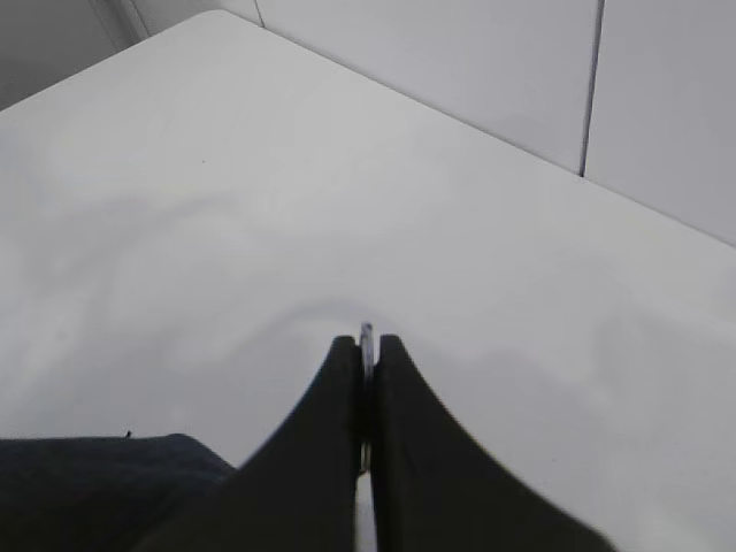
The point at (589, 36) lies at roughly 30.2 cm from the camera.
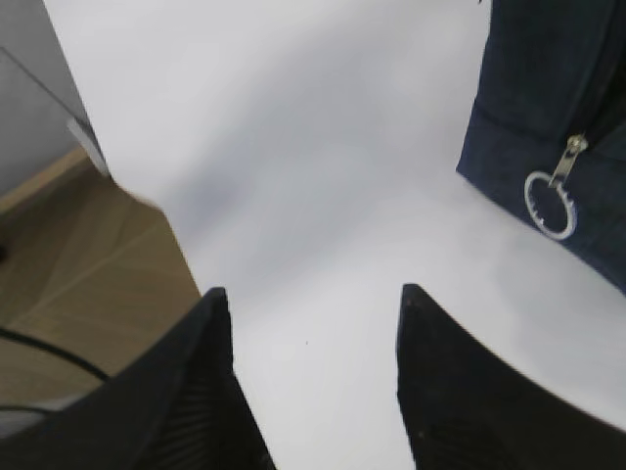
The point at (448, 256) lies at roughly 28.3 cm from the camera.
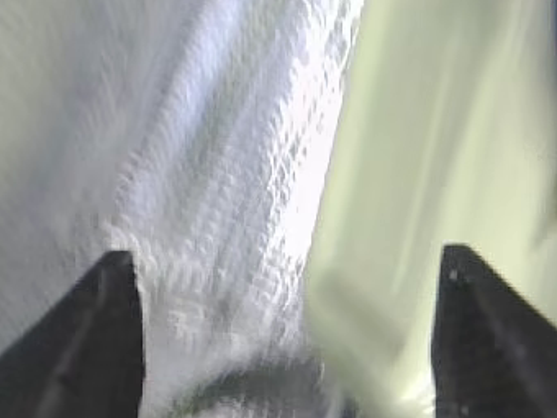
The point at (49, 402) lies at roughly 8.3 cm from the camera.
